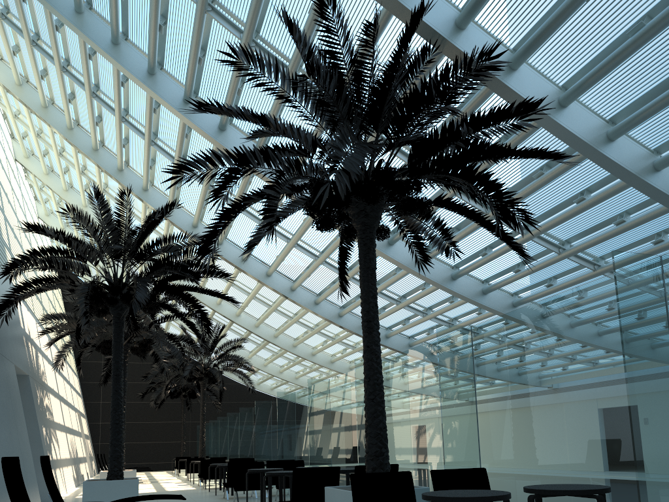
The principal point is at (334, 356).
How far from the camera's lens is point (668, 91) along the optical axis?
7723 millimetres

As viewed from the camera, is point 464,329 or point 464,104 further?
point 464,104

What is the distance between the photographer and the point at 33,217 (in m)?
26.0

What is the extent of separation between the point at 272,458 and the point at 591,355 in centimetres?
1336

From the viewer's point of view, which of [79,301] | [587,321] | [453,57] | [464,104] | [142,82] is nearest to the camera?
[587,321]

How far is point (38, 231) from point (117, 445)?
435 cm

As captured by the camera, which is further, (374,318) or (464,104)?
(464,104)

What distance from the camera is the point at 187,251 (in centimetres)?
1176

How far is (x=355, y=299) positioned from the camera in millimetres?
18905

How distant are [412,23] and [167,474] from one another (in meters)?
25.9

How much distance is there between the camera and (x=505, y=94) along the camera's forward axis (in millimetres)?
8373

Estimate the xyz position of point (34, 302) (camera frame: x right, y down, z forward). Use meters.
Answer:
(-10.24, -1.85, 19.47)

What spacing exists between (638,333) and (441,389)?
2850mm

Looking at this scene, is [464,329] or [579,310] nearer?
[579,310]

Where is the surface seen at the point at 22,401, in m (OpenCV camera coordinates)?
(-7.95, 1.12, 14.52)

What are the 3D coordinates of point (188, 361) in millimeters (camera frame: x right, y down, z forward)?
(-6716, 188, 26199)

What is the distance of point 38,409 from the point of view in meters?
15.2

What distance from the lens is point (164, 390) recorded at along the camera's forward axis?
83.7ft

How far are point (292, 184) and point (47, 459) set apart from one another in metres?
5.56

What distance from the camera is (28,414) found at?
14519mm

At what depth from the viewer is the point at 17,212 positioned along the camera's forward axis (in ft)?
65.3

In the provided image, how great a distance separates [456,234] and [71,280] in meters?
8.23

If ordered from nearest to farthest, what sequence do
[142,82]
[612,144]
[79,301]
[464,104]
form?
1. [612,144]
2. [464,104]
3. [79,301]
4. [142,82]
